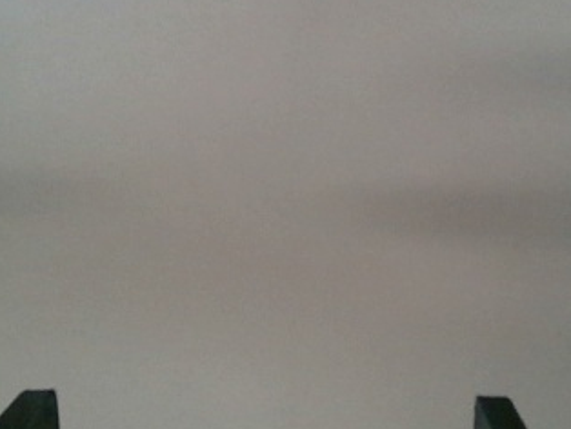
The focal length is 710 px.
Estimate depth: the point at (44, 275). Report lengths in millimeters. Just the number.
518
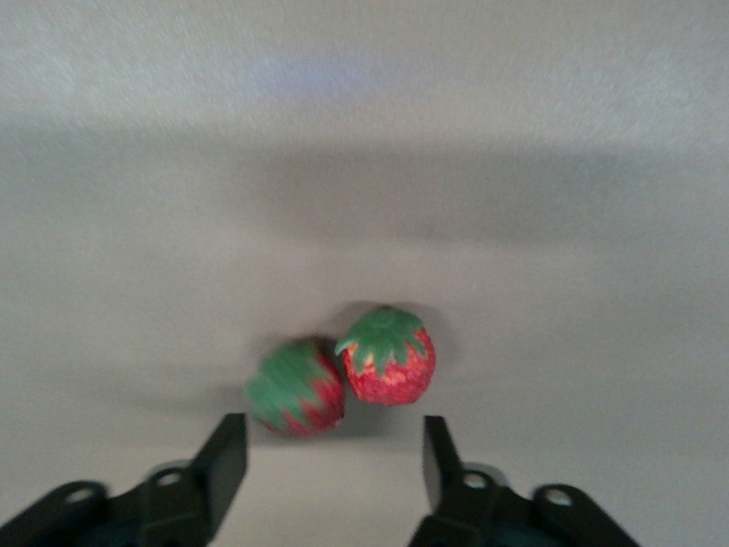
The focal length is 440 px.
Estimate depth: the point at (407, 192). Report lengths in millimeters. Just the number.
144
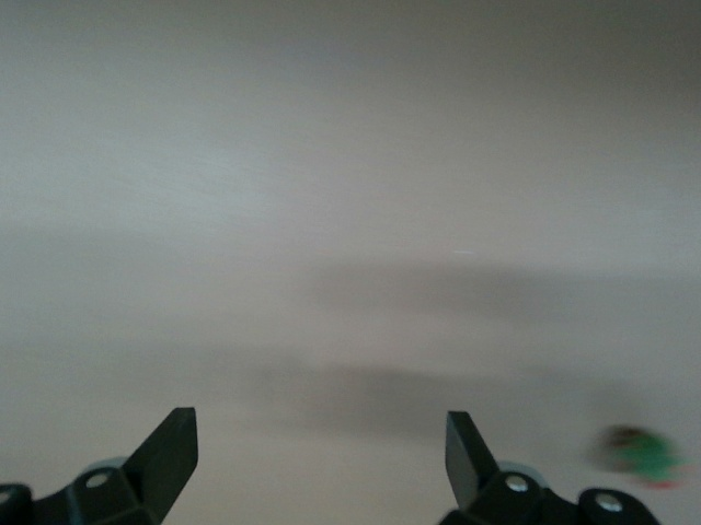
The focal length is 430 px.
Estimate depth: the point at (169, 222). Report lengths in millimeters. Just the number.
253
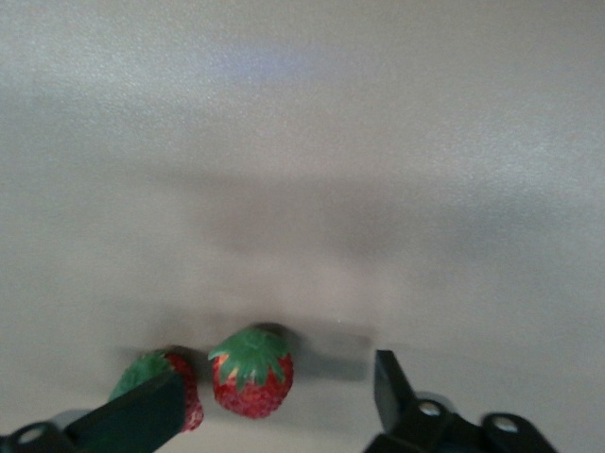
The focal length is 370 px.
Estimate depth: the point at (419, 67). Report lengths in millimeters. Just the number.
128
